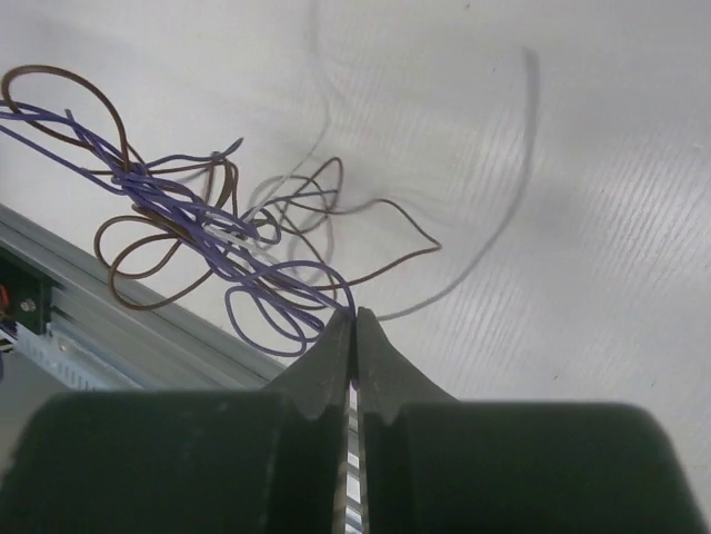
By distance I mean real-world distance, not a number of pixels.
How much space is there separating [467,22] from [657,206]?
135 millimetres

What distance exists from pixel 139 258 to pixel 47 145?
0.471 ft

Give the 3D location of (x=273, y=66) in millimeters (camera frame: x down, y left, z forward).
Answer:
(-135, 54, 281)

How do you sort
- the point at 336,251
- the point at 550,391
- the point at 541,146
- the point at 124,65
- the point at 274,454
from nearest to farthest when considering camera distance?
the point at 274,454 → the point at 541,146 → the point at 550,391 → the point at 336,251 → the point at 124,65

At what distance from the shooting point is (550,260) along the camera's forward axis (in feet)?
0.774

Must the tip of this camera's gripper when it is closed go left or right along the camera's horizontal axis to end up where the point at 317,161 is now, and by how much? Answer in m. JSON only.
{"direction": "left", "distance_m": 0.025}

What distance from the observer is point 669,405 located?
0.227m

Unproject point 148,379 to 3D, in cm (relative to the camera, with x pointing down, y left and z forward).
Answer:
(10.1, 19.7, 40.7)

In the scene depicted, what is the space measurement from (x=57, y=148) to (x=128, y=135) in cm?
9.7

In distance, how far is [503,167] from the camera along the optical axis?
0.773 feet

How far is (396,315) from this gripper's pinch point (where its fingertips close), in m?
0.137

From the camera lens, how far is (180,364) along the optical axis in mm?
384

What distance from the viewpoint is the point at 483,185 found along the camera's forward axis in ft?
0.795

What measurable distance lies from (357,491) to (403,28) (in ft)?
0.782

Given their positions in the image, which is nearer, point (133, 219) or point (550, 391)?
point (550, 391)

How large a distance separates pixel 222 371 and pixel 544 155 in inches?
11.46

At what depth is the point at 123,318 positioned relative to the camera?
0.405 m

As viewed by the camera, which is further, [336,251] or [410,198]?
[336,251]

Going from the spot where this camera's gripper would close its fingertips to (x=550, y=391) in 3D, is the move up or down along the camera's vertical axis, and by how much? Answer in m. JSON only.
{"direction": "down", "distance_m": 0.051}

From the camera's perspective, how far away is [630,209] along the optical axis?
215 mm

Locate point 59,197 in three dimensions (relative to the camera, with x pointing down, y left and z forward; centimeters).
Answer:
(-7.1, 28.1, 40.6)

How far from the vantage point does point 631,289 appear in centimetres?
22.3

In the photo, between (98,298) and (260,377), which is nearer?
(260,377)

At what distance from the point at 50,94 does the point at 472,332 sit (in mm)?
409

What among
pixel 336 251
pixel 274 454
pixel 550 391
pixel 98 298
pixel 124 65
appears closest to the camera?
pixel 274 454

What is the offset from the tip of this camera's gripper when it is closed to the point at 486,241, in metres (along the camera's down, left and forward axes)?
(-0.035, -0.075, 0.099)

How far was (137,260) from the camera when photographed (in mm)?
379
